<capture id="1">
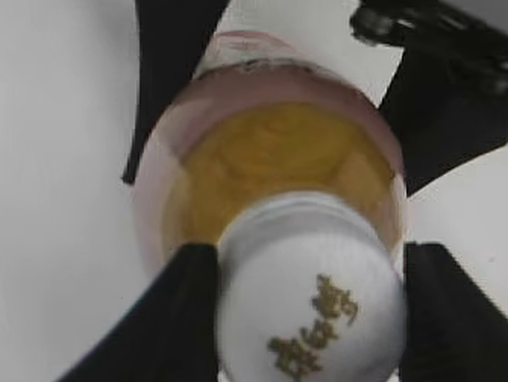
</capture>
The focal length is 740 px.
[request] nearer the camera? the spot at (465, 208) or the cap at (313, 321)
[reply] cap at (313, 321)
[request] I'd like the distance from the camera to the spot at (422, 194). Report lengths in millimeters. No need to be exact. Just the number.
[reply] 403
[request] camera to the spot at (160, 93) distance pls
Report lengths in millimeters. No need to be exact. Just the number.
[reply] 174
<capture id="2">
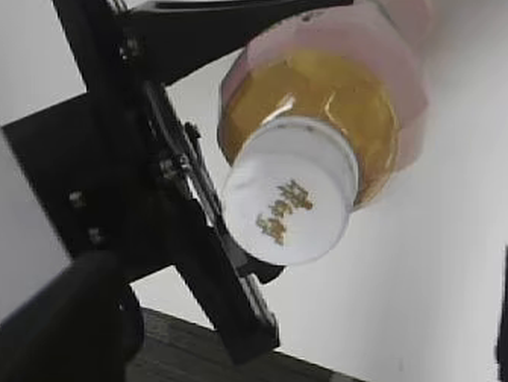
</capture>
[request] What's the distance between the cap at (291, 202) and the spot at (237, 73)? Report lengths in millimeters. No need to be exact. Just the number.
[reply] 64
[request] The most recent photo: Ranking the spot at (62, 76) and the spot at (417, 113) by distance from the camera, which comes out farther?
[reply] spot at (62, 76)
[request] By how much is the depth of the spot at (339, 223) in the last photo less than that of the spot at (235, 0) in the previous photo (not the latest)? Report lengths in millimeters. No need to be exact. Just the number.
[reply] 180
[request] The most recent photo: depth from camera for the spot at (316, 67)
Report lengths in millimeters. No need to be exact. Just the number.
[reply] 195
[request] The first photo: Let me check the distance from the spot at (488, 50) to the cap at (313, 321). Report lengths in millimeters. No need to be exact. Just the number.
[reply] 94
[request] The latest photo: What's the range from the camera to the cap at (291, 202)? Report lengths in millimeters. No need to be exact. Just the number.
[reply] 168
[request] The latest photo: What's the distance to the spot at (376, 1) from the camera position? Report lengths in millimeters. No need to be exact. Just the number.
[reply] 267
